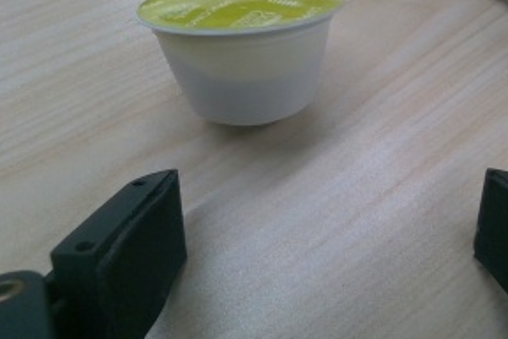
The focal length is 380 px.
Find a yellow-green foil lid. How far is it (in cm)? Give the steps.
Position in the image: (231, 6)
Edges: (140, 6), (339, 6)
Apparent span = 339 − 140 = 199 px
Physical span ≈ 5.2 cm
Depth = focal length × physical span ÷ apparent span = 380 × 5.2 ÷ 199 = 9.9 cm
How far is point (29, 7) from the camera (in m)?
0.149
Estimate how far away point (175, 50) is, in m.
0.094
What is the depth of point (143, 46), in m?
0.139
